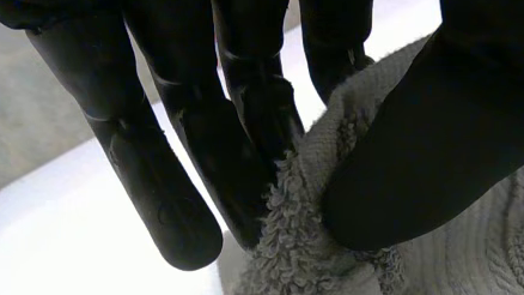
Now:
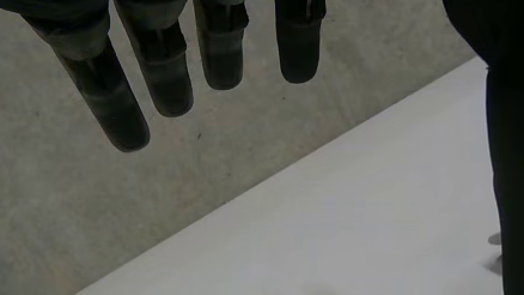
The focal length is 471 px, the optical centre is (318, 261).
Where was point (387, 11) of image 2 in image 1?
out of view
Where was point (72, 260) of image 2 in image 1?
[26, 134]
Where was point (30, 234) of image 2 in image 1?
out of view
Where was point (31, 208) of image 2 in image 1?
out of view
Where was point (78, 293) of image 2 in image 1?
[35, 170]
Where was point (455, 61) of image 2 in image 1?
out of view
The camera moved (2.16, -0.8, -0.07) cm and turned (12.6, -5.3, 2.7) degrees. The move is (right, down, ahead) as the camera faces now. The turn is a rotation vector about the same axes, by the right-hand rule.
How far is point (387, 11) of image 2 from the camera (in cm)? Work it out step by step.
Match in image 1: out of view, so can't triangulate
Depth by eye ≈ 67.6 cm
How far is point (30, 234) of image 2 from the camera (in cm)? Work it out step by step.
Match in image 1: out of view, so can't triangulate
Depth by eye ≈ 62.4 cm
